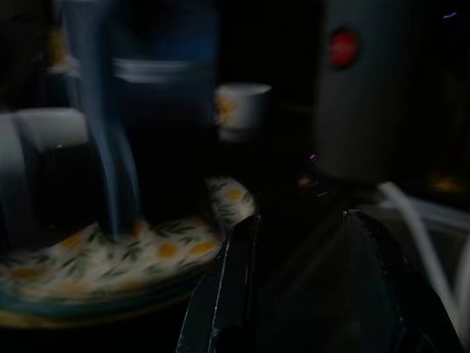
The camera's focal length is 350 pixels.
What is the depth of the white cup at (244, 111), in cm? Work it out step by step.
Physical size ~ 7.3 cm
Opposite edges: (217, 111), (263, 111)
Apparent size = 263 - 217 = 46 px
Depth = focal length * physical size / apparent size = 350 * 7.3 / 46 = 55.5 cm
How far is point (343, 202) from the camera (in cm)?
42.6
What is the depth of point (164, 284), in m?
0.210
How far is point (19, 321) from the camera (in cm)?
18.0
